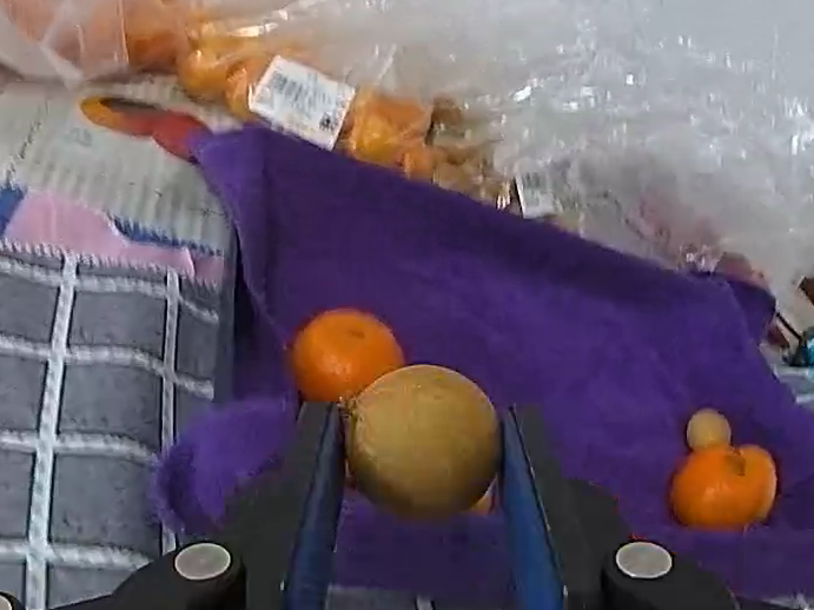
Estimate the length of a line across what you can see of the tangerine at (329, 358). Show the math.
True size ≈ 3.9 cm
Endpoints: (294, 382), (384, 324)
Apparent size = √((384 - 294)² + (382 - 324)²) = 107 px
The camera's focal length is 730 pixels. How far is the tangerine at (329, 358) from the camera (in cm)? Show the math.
Distance = focal length · true size / apparent size = 730 · 3.9 / 107 = 26.6 cm
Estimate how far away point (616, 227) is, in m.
0.472
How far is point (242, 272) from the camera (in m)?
0.265
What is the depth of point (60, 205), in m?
0.280
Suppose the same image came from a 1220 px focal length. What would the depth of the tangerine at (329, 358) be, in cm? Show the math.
Distance = focal length · true size / apparent size = 1220 · 3.9 / 107 = 44.5 cm
